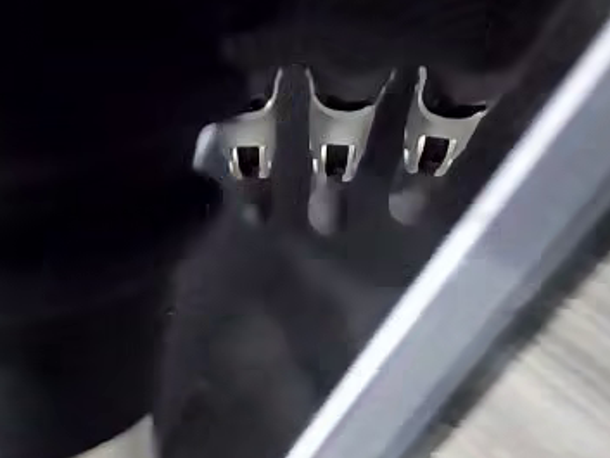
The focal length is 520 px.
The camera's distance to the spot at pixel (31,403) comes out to 62 mm.
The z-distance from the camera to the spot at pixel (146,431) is 76 mm.
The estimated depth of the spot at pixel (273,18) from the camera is 69 mm.
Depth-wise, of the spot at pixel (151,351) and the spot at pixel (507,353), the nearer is the spot at pixel (151,351).
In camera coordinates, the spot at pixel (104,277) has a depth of 60 mm.
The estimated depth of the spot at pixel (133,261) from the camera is 62 mm.
